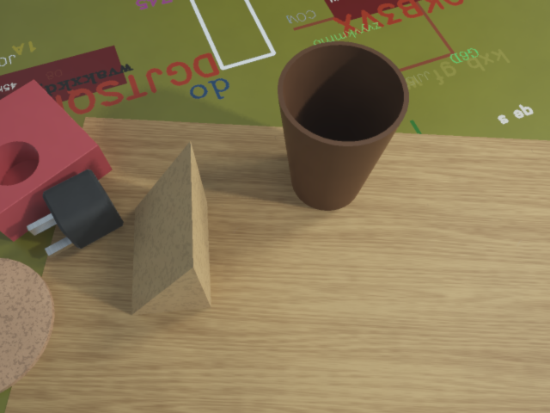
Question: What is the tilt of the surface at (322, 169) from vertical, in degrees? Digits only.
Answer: 6

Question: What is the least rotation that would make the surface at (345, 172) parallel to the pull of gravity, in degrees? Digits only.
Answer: 6

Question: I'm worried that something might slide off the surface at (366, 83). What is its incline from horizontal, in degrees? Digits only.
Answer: 83

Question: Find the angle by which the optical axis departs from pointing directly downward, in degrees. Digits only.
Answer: 26

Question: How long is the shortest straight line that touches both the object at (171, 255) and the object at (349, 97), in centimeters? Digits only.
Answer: 5.6

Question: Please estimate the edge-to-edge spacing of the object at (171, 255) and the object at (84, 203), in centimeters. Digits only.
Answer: 0.8

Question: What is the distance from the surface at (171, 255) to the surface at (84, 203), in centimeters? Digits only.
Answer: 7.9

